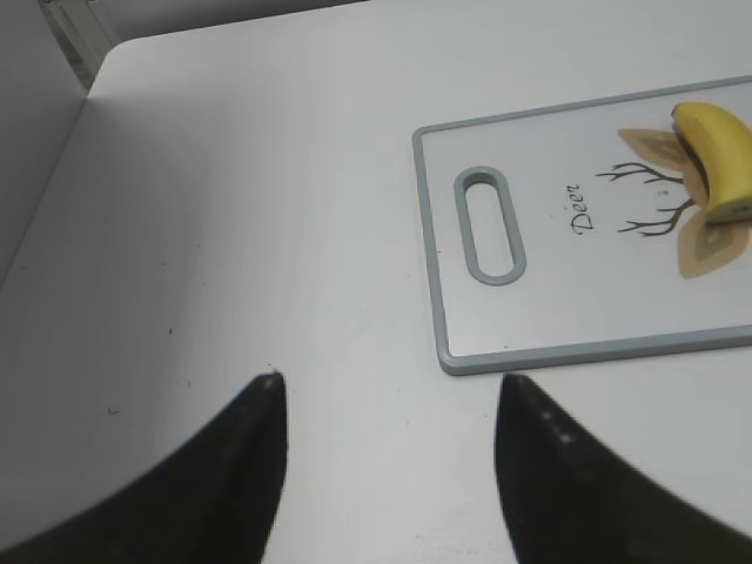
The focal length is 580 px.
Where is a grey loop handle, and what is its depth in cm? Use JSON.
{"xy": [478, 175], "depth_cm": 43.8}
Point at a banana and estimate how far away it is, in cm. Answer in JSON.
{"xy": [719, 138], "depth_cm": 38.5}
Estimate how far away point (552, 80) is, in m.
0.503
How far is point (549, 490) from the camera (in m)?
0.087
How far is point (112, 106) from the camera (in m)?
0.565
